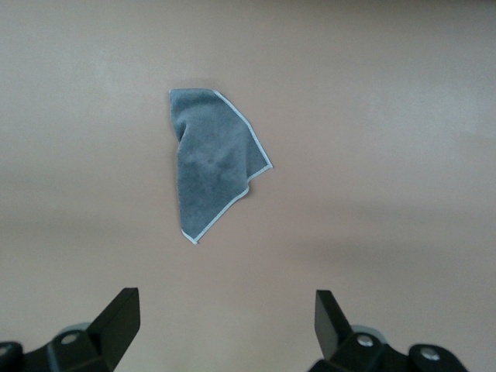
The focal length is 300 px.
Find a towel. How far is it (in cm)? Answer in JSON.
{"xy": [213, 166], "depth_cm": 55.3}
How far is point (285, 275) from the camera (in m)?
0.60
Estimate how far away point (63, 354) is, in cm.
9.8
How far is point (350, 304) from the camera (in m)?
0.61
